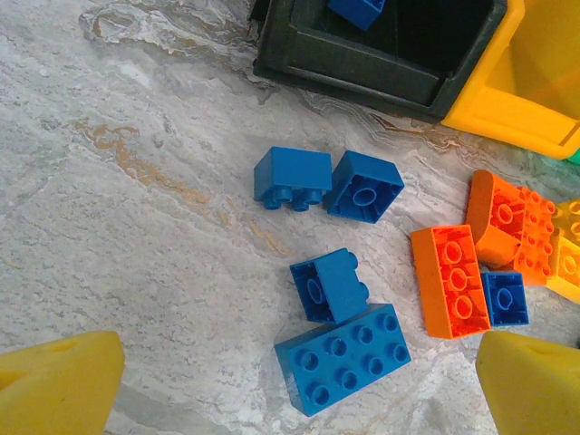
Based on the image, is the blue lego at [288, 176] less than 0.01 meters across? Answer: no
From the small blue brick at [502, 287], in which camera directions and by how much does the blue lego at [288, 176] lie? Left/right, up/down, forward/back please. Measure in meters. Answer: 0.132 to the left; 0.063 up; 0.050 back
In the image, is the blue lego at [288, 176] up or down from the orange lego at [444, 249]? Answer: up
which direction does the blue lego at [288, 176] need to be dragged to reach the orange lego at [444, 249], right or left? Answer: right
